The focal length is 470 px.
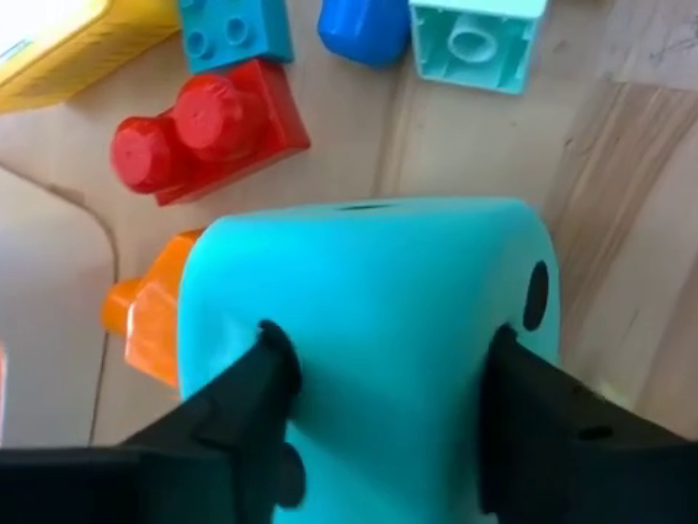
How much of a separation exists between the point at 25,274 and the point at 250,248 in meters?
0.129

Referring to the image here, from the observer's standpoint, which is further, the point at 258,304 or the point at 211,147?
the point at 211,147

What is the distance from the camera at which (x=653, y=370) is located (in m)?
0.152

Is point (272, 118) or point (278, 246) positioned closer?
point (278, 246)

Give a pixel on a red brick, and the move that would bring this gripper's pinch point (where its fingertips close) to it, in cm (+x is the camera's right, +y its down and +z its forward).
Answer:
(210, 131), offset (-4.8, -6.0, 3.4)

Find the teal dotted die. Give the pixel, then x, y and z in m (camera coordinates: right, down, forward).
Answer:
[361, 291], at (0.002, 0.005, 0.086)

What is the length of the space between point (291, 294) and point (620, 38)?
119 mm

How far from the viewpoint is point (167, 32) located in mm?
173

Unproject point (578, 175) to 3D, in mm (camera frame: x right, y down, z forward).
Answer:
(70, -26, 146)

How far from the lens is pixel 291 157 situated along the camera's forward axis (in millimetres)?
177

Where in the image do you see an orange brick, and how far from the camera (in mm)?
[144, 315], 180 mm

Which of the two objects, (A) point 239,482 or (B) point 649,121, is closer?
(A) point 239,482

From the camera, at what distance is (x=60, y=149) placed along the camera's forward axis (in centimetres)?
21.6

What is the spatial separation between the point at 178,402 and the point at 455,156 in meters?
0.174

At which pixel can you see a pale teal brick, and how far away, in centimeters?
(479, 41), 12.5 centimeters

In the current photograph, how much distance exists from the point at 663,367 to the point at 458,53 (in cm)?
11.5

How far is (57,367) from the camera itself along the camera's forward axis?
8.04 inches

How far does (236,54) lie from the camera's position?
0.153 m

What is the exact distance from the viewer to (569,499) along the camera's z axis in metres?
0.063

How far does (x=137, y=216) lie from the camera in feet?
0.688

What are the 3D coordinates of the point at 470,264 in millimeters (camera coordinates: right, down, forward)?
(23, 0, 92)
